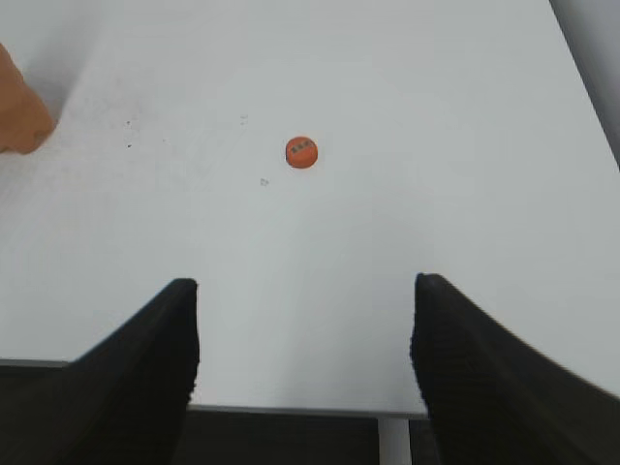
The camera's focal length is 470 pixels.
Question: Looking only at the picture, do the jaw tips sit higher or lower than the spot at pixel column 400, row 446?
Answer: higher

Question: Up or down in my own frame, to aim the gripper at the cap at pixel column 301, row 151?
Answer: down

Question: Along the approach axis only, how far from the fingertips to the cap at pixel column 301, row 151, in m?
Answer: 0.30

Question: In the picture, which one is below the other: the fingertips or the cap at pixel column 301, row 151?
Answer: the fingertips

